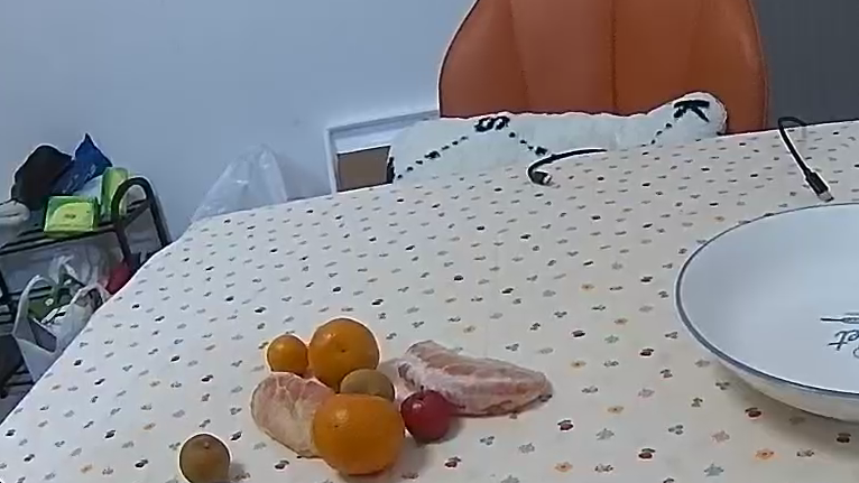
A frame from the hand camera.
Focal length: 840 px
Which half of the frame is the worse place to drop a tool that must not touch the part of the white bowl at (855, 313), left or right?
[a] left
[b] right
b
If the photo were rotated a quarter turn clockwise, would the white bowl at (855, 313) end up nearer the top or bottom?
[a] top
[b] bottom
b
